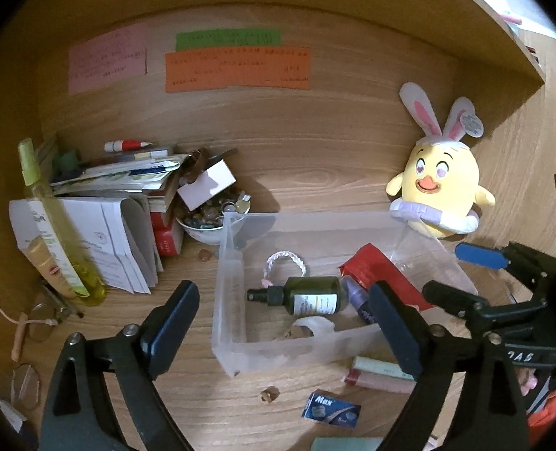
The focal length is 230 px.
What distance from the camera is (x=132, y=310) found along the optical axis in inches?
8.76

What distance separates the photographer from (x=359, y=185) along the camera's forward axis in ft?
1.35

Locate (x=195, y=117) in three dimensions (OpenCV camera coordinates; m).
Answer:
(-0.119, -0.154, 0.285)

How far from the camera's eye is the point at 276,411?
0.499ft

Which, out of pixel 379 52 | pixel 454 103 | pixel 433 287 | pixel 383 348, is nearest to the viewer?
pixel 433 287

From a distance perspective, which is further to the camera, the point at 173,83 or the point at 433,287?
the point at 173,83

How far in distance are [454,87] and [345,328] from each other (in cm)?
49.6

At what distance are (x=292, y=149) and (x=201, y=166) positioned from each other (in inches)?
6.01

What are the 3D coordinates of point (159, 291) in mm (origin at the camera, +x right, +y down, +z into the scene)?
(-149, 84, 251)

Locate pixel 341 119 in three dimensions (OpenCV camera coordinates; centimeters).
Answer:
(10.1, -17.1, 32.9)

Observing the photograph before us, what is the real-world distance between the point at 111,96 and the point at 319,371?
438 millimetres

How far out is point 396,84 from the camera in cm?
29.9

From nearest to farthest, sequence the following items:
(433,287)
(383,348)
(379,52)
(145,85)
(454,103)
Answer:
(433,287), (383,348), (145,85), (379,52), (454,103)

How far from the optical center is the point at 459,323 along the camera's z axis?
20.9cm

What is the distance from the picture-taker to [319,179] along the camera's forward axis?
386 mm

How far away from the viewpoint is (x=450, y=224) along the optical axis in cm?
27.0

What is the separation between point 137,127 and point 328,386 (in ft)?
1.32

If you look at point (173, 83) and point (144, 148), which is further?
point (144, 148)

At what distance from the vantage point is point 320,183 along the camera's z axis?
1.283ft

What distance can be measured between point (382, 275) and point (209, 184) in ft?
0.80

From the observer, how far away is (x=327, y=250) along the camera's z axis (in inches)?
12.15

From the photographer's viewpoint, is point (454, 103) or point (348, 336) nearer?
point (348, 336)

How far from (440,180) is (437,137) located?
0.08 m
